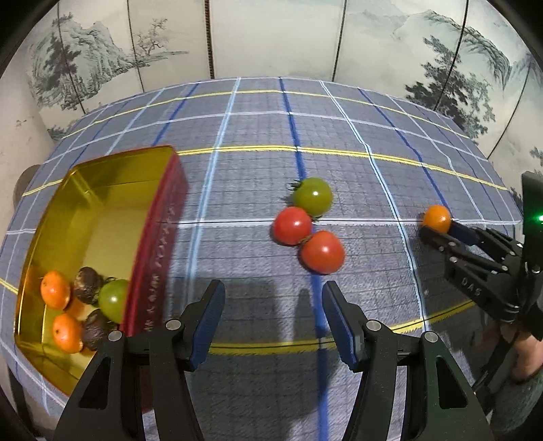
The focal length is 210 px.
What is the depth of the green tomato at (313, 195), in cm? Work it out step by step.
Physical size: about 3.9 cm
Endpoints: (293, 182), (330, 207)
Apparent size = sqrt((330 - 293)^2 + (207 - 182)^2) = 45 px
Distance = focal length * physical size / apparent size = 210 * 3.9 / 45 = 18.2 cm
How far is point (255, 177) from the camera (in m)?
0.220
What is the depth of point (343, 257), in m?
0.151
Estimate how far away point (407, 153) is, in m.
0.271
